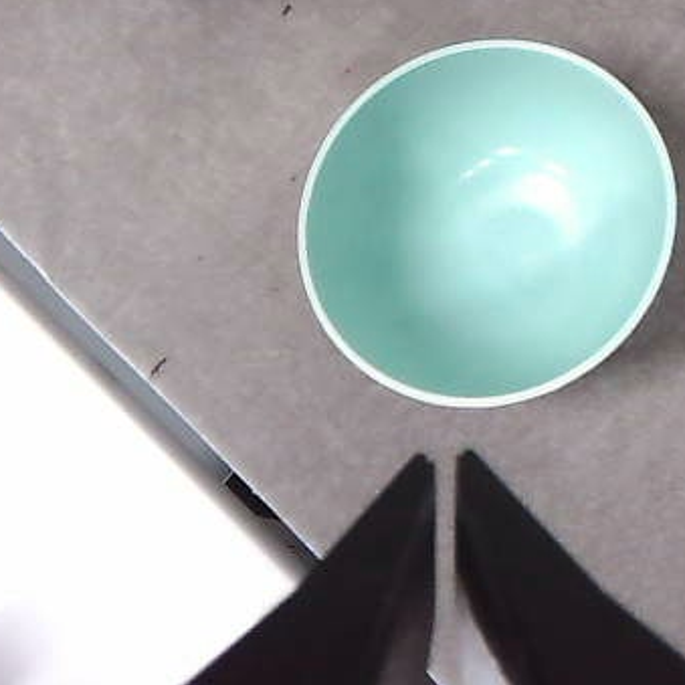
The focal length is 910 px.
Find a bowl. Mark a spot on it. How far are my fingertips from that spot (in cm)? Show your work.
Where the fingertips would meet: at (447, 482), depth ~ 12.3 cm
Bowl: at (490, 207), depth ~ 34.1 cm
Ahead = object depth - fingertip depth = 34.1 - 12.3 = 21.8 cm
Right of the fingertips ~ 1.8 cm
Down from the fingertips ~ -5.1 cm
Straight-line distance = sqrt(ahead**2 + right**2 + down**2) = sqrt(21.8**2 + 1.8**2 + (-5.1)**2) = 22.5 cm
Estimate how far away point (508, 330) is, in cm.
32.2
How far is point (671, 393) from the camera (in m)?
0.308
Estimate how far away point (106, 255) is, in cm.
37.9
